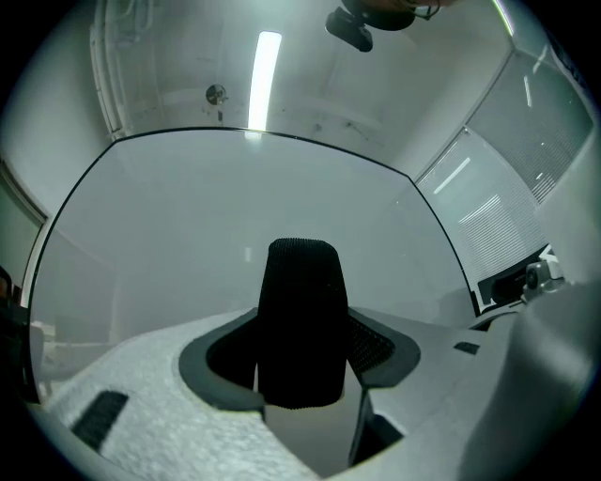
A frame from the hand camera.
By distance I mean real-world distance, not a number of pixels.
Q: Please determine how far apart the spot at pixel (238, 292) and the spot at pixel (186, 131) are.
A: About 44.0 centimeters apart.
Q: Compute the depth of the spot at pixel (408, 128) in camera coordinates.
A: Roughly 130.5 centimeters.
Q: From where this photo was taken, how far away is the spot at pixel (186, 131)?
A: Estimated at 26.2 centimeters.
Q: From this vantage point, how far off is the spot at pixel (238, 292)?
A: Roughly 14.1 centimeters from the viewpoint.
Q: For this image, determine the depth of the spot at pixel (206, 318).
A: 11.8 centimeters from the camera.
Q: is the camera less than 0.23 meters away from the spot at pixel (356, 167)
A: No
